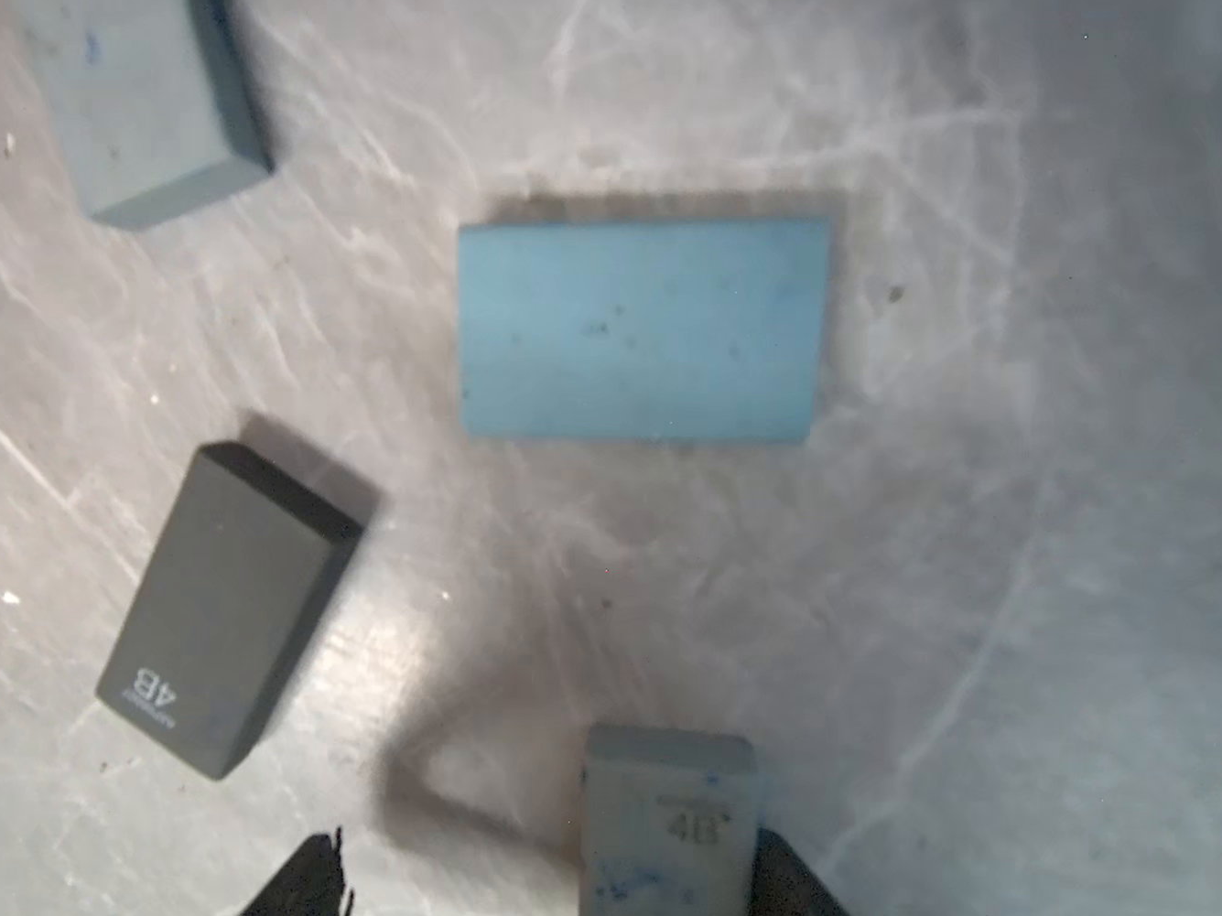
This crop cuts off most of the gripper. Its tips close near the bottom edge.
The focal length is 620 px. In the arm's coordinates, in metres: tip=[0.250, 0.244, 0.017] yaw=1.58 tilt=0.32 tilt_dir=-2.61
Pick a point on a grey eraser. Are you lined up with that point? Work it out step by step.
Grey eraser: at (664, 885)
Where the gripper would land: (552, 839)
Gap right in the image ≈ 0.018 m
Gap up in the image ≈ 0.003 m
Image right, in the arm's axes = (cos(yaw), sin(yaw)) = (cos(1.58), sin(1.58)) = (-0.009, 1.000)
Image up, in the arm's axes = (-sin(yaw), cos(yaw)) = (-1.000, -0.009)
Move = gap right × image right + gap up × image up = 0.018 × (-0.009, 1.000) + 0.003 × (-1.000, -0.009) = (-0.003, 0.018) m
New position = tip + move = (0.250, 0.244) + (-0.003, 0.018) = (0.247, 0.262) m
Distance to move = √((-0.003)² + 0.018²) = 0.018 m
Lined up (within 0.02 m)? 0.018 < 0.02, so yes
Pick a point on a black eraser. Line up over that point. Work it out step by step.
Black eraser: at (229, 610)
Where the gripper would land: (552, 839)
Gap right in the image ≈ -0.048 m
Gap up in the image ≈ 0.037 m
Image right, in the arm's axes = (cos(yaw), sin(yaw)) = (cos(1.58), sin(1.58)) = (-0.009, 1.000)
Image up, in the arm's axes = (-sin(yaw), cos(yaw)) = (-1.000, -0.009)
Move = gap right × image right + gap up × image up = -0.048 × (-0.009, 1.000) + 0.037 × (-1.000, -0.009) = (-0.037, -0.048) m
New position = tip + move = (0.250, 0.244) + (-0.037, -0.048) = (0.213, 0.196) m
Distance to move = √((-0.037)² + (-0.048)²) = 0.061 m
Lined up already (within 0.02 m)? 0.061 ≥ 0.02, so no
